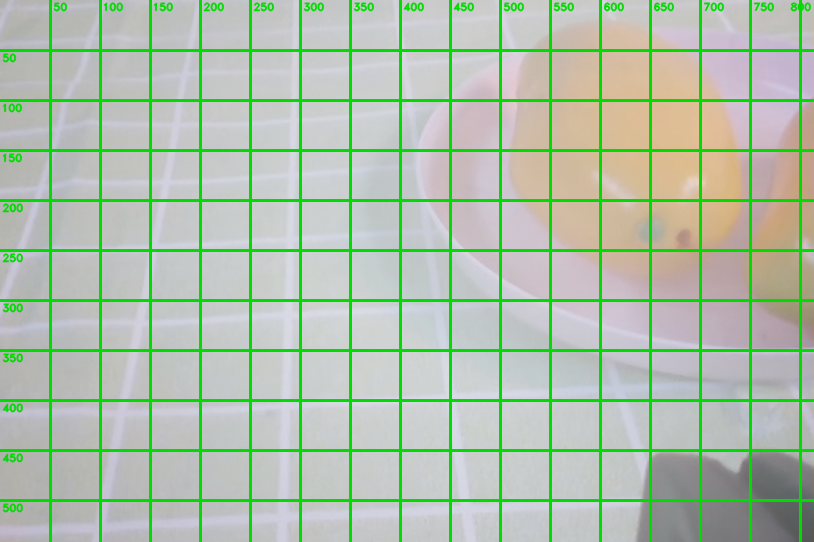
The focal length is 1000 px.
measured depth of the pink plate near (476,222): 35 centimeters
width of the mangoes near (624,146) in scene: 7 centimeters
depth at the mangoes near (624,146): 29 centimeters
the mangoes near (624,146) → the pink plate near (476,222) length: 7 centimeters
